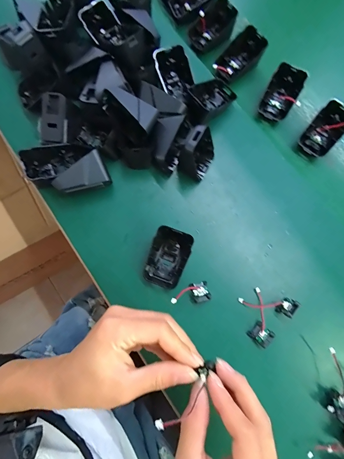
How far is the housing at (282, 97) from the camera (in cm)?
36.6
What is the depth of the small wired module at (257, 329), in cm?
31.0
